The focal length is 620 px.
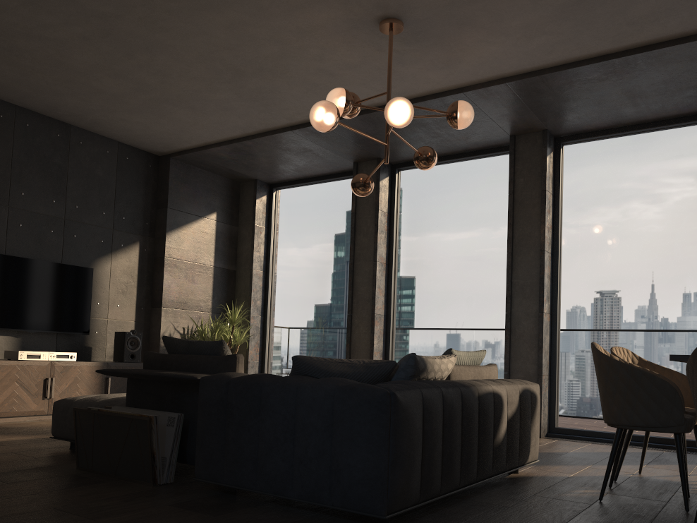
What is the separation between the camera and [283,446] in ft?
8.78

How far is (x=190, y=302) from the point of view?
7718 millimetres

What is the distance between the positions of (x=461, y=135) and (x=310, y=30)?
91.9 inches

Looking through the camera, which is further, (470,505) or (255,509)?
(470,505)

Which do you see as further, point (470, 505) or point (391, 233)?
point (391, 233)

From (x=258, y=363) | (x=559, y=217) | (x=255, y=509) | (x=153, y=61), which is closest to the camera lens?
(x=255, y=509)

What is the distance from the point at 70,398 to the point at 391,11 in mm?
3427

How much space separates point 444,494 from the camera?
2.82m

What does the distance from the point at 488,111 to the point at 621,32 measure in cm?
150

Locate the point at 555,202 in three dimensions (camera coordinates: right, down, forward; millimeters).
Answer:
(2084, -590, 6352)

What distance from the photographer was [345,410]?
2.52 meters

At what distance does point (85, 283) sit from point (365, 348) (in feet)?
10.3

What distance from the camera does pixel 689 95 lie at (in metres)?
5.40

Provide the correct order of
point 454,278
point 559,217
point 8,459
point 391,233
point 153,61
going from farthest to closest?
1. point 391,233
2. point 454,278
3. point 559,217
4. point 153,61
5. point 8,459

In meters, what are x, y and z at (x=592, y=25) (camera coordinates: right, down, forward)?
(1.69, -1.62, 4.50)

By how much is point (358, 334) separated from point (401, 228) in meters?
1.34

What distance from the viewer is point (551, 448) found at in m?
5.10

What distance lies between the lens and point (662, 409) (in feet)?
10.0

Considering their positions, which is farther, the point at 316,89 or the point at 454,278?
the point at 454,278

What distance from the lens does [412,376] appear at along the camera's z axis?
9.94ft

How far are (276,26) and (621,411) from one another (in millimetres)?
3474

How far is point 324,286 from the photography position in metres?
7.88

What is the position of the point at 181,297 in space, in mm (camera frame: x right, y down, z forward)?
(-2040, 443, 7614)
